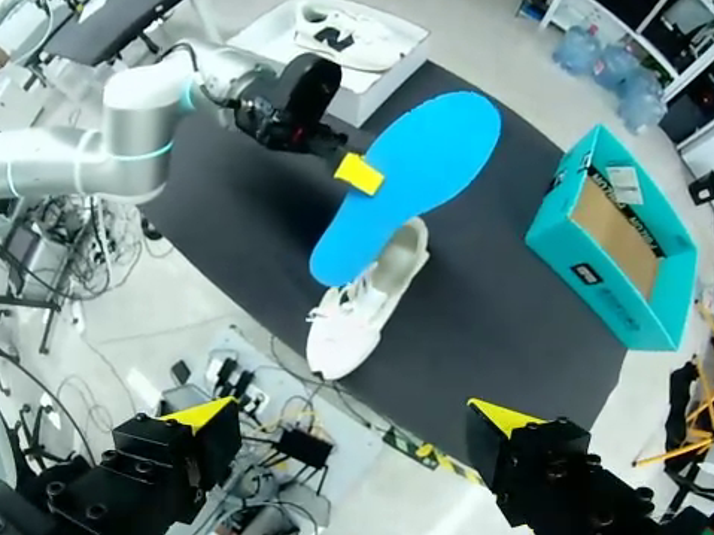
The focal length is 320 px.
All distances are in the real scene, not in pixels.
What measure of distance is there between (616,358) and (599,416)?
117.4 centimetres

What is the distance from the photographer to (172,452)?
58 millimetres

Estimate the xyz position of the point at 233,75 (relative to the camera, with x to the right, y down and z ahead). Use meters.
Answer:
(-0.136, -0.219, 0.287)

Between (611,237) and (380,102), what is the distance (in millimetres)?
612

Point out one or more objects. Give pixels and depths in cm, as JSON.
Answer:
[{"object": "insole", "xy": [421, 167], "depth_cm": 27.0}]

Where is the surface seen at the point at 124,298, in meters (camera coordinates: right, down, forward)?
(-1.175, 0.133, 1.276)

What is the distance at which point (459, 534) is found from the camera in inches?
42.70

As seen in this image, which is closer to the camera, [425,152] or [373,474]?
[425,152]

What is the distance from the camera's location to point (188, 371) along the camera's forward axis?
1.19m

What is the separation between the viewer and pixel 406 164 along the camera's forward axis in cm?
27.4

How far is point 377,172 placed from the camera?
28.7cm

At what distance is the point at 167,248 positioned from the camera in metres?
1.32

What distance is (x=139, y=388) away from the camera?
3.904 ft

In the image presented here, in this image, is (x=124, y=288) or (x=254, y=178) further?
(x=124, y=288)

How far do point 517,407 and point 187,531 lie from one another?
2.871ft

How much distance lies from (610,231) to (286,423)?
1218 mm

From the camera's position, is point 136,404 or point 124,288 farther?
point 124,288

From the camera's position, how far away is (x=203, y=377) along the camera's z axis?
1.10 m
